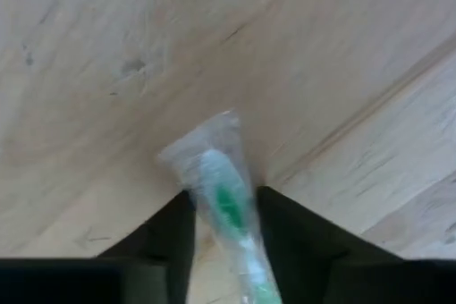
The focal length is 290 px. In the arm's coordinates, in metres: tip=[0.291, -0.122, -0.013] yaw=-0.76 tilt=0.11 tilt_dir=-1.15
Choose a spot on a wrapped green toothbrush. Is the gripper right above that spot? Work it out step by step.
Wrapped green toothbrush: at (223, 192)
Going straight down, the gripper lands at: (224, 196)
Error right in the picture ≈ -0.003 m
Error up in the picture ≈ 0.009 m
Picture right, in the arm's axes = (cos(yaw), sin(yaw)) = (cos(-0.76), sin(-0.76)) = (0.725, -0.689)
Picture up, in the arm's axes = (-sin(yaw), cos(yaw)) = (0.689, 0.725)
Move = error right × picture right + error up × picture up = -0.003 × (0.725, -0.689) + 0.009 × (0.689, 0.725) = (0.004, 0.009) m
Goal = tip + move = (0.291, -0.122) + (0.004, 0.009) = (0.295, -0.113) m
Distance to move = √(0.004² + 0.009²) = 0.010 m
Lined up (within 0.02 m)? 0.010 < 0.02, so yes
